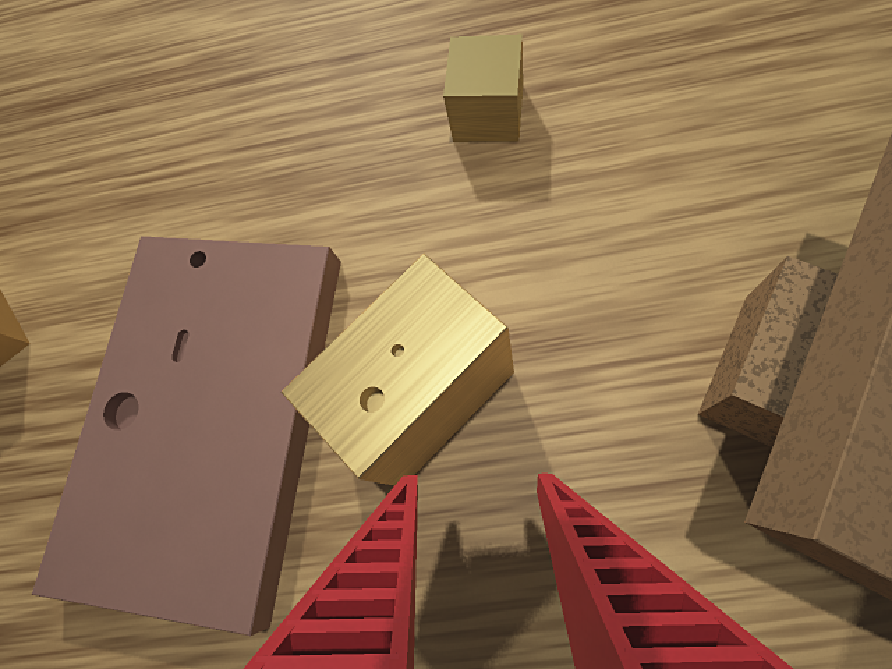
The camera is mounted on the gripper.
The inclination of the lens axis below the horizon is 71°.
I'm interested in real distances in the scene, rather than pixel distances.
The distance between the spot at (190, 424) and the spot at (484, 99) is 201 mm.
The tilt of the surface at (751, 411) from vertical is 1°.
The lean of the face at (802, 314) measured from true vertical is 90°.
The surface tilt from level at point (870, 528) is 16°.
